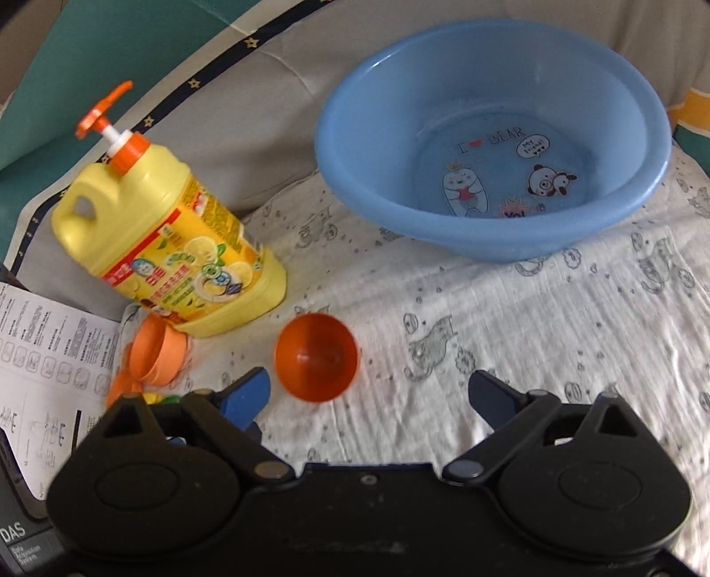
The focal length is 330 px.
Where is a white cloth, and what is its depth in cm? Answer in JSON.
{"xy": [615, 311], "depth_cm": 18.0}
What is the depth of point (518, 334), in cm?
20.7
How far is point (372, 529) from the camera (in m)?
0.04
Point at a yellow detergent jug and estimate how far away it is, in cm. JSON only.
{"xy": [156, 237], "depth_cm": 21.7}
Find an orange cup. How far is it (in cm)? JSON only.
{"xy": [316, 349], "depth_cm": 25.3}
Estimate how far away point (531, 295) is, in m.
0.21
